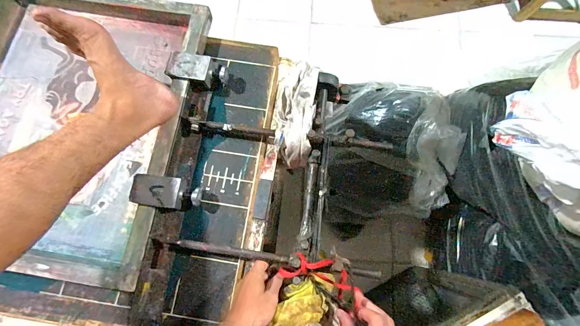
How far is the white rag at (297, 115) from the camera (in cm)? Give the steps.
Opposite edges: (301, 61), (288, 168)
Real span ~ 21.3 cm
Span in pixels = sqrt((301 - 288)**2 + (168 - 61)**2) = 108 px
Focal length ~ 280 px
Depth = focal length * real span / span in pixels = 280 * 21.3 / 108 = 55.2 cm
